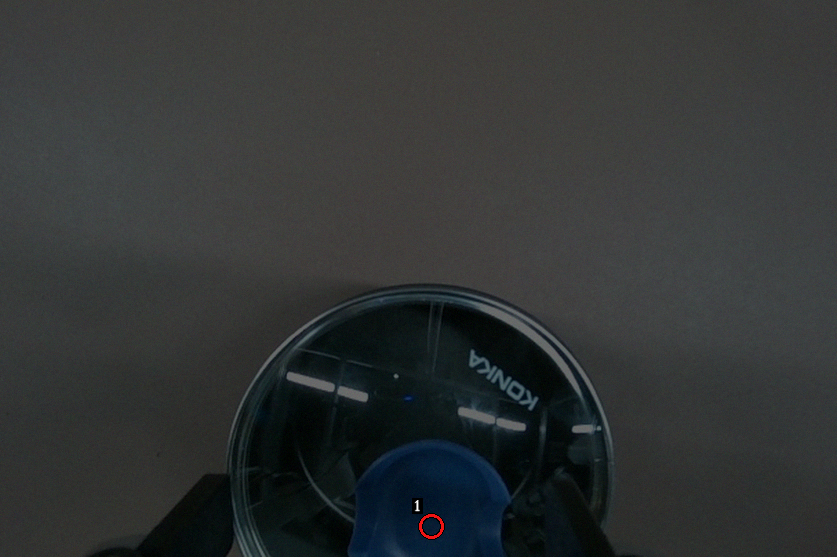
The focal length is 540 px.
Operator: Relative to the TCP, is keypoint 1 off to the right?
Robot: Yep.
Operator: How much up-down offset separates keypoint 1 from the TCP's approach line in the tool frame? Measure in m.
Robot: Down by 0.017 m.
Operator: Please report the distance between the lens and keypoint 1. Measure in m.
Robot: 0.188 m.
